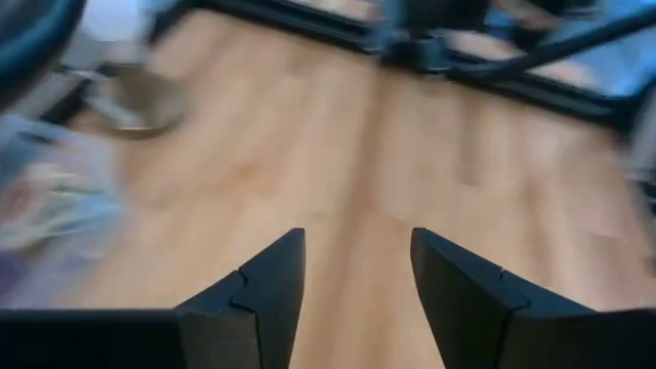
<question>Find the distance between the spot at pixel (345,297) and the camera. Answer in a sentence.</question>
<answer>Looking through the camera, the spot at pixel (345,297) is about 31.2cm away.</answer>
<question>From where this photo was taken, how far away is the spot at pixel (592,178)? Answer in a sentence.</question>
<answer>The spot at pixel (592,178) sits 46.3cm from the camera.</answer>
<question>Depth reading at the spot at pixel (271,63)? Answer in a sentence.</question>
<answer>The distance from the camera to the spot at pixel (271,63) is 49.6cm.</answer>
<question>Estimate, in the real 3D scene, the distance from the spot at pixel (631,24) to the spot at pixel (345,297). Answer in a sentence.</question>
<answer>From the spot at pixel (631,24) to the spot at pixel (345,297) it is 51.2cm.</answer>
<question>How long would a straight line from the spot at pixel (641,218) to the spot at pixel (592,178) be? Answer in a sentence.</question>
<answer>From the spot at pixel (641,218) to the spot at pixel (592,178) it is 7.3cm.</answer>
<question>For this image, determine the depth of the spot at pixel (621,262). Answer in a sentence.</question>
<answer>From where the picture was taken, the spot at pixel (621,262) is about 38.7cm away.</answer>
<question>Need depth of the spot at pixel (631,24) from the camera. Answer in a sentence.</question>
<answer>Relative to the camera, the spot at pixel (631,24) sits at a depth of 43.3cm.</answer>
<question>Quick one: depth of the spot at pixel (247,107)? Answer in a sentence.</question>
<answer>The spot at pixel (247,107) is at a depth of 43.5cm.</answer>
